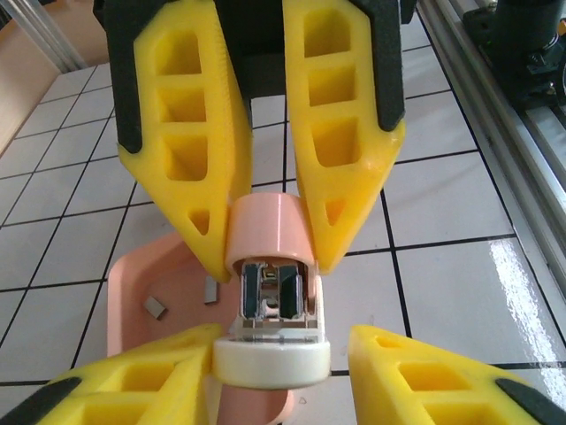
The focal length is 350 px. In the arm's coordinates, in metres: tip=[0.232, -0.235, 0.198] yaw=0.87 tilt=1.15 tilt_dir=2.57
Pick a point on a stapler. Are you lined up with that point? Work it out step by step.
Stapler: at (273, 292)
Where the gripper would land if lowered straight down: (286, 342)
Offset right in the picture ≈ 0.004 m
Offset up in the picture ≈ 0.003 m
Picture right, in the arm's axes = (cos(yaw), sin(yaw)) = (cos(0.87), sin(0.87)) = (0.645, 0.764)
Picture up, in the arm's axes = (-sin(yaw), cos(yaw)) = (-0.764, 0.645)
Move = offset right × picture right + offset up × picture up = 0.004 × (0.645, 0.764) + 0.003 × (-0.764, 0.645) = (0.000, 0.005) m
New position = tip + move = (0.232, -0.235) + (0.000, 0.005) = (0.232, -0.230) m
Distance to move = √(0.000² + 0.005²) = 0.005 m
Lined up (within 0.02 m)? 0.005 < 0.02, so yes
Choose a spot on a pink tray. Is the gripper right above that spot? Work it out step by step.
Pink tray: at (141, 283)
Where the gripper would land if lowered straight down: (286, 342)
Offset right in the picture ≈ -0.194 m
Offset up in the picture ≈ 0.127 m
Picture right, in the arm's axes = (cos(yaw), sin(yaw)) = (cos(0.87), sin(0.87)) = (0.645, 0.764)
Picture up, in the arm's axes = (-sin(yaw), cos(yaw)) = (-0.764, 0.645)
Move = offset right × picture right + offset up × picture up = -0.194 × (0.645, 0.764) + 0.127 × (-0.764, 0.645) = (-0.222, -0.066) m
New position = tip + move = (0.232, -0.235) + (-0.222, -0.066) = (0.010, -0.301) m
Distance to move = √((-0.222)² + (-0.066)²) = 0.232 m
Lined up (within 0.02 m)? 0.232 ≥ 0.02, so no
